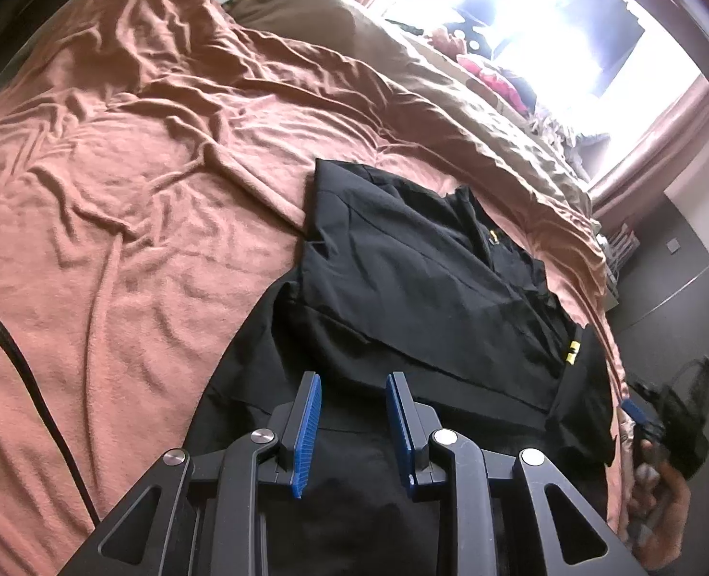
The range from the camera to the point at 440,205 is 37.9 centimeters.
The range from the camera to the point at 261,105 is 36.2 centimeters.
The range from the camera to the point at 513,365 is 27.7 centimeters.
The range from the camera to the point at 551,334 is 35.8 centimeters.
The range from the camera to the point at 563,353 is 35.0 centimeters.
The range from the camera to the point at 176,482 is 5.2 centimeters.
